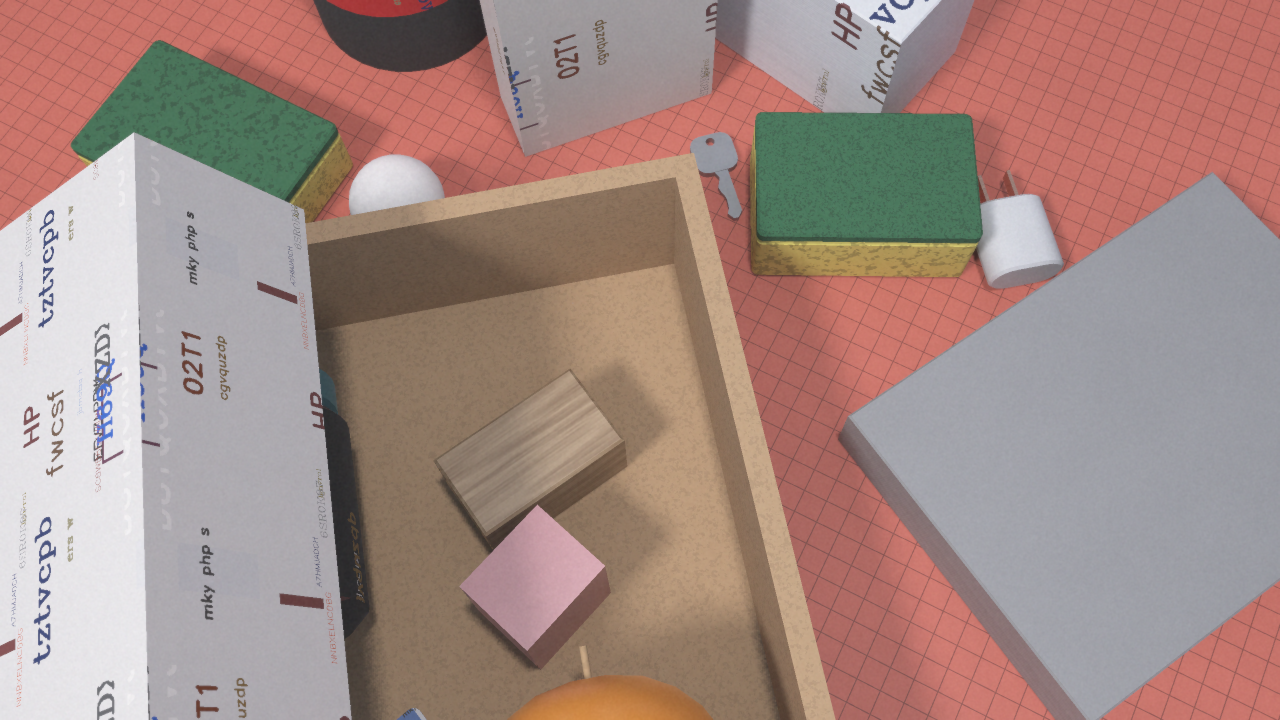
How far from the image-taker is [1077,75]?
546 millimetres

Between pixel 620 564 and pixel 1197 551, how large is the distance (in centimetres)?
21.1

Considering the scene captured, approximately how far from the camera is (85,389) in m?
0.313

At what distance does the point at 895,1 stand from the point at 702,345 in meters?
0.156

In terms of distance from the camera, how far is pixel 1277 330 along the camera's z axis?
0.465m

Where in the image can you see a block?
(534,458)

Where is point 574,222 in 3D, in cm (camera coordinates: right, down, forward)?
(-2.5, -5.3, 46.1)

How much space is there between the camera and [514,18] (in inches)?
17.64

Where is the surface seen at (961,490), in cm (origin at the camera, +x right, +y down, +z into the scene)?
(11.9, 4.8, 44.4)

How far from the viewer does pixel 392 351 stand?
19.62 inches

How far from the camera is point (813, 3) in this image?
0.485 meters

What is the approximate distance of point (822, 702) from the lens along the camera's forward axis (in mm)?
374

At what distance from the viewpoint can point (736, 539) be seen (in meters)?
0.466

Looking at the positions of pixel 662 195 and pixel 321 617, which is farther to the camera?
pixel 662 195

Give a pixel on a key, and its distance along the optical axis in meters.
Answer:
[718, 166], 0.528 meters

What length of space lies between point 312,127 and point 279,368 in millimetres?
193

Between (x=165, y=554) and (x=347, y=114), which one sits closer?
(x=165, y=554)

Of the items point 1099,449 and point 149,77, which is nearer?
point 1099,449

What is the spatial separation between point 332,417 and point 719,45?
25.5cm
